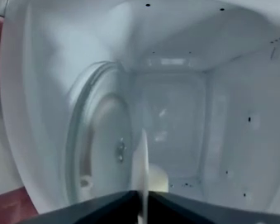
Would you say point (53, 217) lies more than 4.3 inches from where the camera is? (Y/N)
N

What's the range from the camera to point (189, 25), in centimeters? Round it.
Roughly 12 centimeters.

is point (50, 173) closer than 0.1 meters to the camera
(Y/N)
Y

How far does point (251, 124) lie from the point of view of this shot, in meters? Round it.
About 0.15 meters from the camera.

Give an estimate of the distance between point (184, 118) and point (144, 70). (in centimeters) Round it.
Straight line: 15 centimeters.

